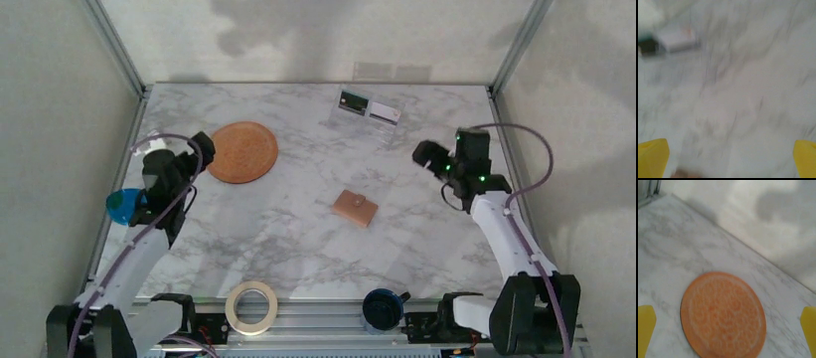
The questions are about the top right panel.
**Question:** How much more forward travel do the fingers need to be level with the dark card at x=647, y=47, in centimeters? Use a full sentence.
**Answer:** Ignoring sideways offset, the dark card at x=647, y=47 is ahead of the fingertips along the approach axis by 25.8cm.

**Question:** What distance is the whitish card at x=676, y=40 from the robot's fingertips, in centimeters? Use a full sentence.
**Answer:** Measured from the fingertips, the whitish card at x=676, y=40 is 25.7cm away.

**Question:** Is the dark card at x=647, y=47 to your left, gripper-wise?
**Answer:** yep

